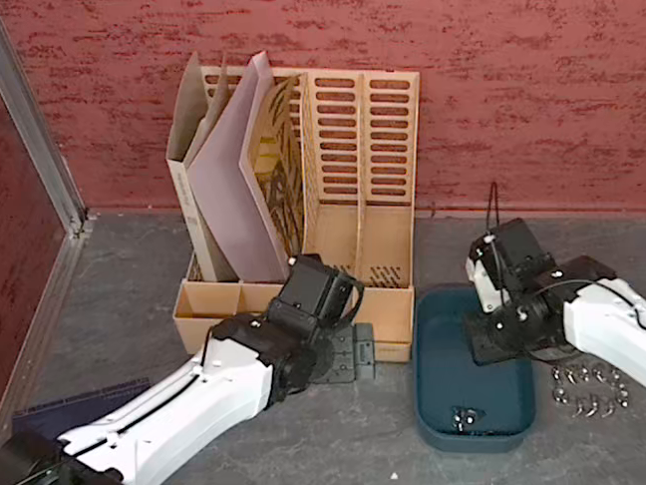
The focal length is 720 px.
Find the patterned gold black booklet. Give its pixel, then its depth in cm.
(278, 164), 102.2 cm
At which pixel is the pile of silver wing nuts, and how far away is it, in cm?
(463, 418), 97.8 cm
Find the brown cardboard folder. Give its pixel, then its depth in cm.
(195, 104), 98.5 cm
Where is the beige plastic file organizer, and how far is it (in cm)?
(333, 157), 117.4 cm
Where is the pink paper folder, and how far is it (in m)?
(244, 230), 1.024 m
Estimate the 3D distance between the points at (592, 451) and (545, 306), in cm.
35.9
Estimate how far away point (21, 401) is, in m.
1.04
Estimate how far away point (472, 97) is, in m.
1.09
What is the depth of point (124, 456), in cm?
48.6
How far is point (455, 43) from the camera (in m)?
1.02
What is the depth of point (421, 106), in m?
1.09
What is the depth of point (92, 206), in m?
1.26
